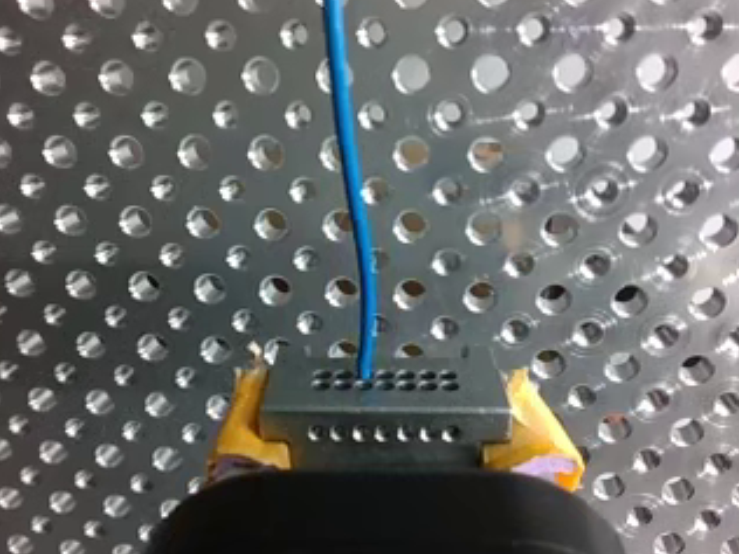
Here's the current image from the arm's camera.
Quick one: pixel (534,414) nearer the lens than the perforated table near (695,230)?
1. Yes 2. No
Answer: 1
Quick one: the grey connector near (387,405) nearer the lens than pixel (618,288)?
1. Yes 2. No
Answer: 1
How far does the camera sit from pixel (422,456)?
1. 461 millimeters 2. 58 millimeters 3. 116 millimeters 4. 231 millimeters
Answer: 3
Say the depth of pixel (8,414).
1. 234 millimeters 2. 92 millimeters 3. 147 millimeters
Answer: 1
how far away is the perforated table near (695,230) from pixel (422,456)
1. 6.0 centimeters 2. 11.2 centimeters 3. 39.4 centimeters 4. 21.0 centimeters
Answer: 2
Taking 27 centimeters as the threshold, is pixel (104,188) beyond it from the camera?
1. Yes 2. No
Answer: 2
